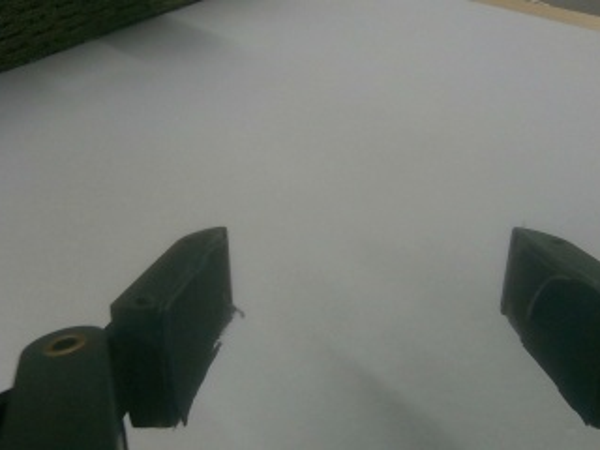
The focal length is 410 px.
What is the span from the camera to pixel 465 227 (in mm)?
192

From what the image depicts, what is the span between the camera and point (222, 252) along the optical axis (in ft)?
0.306

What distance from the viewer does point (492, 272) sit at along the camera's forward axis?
0.173 m

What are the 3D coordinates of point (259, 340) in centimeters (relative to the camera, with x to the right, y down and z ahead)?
(-1.6, 4.6, 16.3)

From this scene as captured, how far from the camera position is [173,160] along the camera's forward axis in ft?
0.815

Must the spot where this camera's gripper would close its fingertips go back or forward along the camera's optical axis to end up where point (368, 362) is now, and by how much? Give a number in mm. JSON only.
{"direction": "forward", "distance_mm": 41}

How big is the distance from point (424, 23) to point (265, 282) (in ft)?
0.988

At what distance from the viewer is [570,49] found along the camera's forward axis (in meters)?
0.307

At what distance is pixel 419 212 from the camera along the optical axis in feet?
0.662

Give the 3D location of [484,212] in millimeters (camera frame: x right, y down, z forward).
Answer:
(93, -6, 198)

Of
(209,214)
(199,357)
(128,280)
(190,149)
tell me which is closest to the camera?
(199,357)

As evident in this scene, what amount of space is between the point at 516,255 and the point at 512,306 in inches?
0.46

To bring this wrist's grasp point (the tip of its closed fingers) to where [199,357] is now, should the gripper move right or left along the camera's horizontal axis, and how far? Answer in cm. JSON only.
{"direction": "left", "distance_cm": 3.7}

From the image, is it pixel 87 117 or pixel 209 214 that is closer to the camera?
pixel 209 214

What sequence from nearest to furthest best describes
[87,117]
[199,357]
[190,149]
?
[199,357] → [190,149] → [87,117]

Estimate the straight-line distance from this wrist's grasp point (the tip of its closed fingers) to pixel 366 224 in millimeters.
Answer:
90

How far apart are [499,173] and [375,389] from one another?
140 mm

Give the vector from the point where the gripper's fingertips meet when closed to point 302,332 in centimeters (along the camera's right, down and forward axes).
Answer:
(-1.6, 3.7, 5.2)

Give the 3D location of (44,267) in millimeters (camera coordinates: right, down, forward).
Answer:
(-120, 20, 200)

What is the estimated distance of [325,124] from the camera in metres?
0.261

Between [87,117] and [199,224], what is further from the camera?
[87,117]

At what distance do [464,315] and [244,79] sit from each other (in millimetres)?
234

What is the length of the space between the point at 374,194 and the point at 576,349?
150 mm

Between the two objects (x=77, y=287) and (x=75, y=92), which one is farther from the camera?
(x=75, y=92)

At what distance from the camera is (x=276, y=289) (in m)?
0.179

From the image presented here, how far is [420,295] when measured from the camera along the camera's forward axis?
6.66 inches

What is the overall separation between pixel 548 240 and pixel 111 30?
419 millimetres
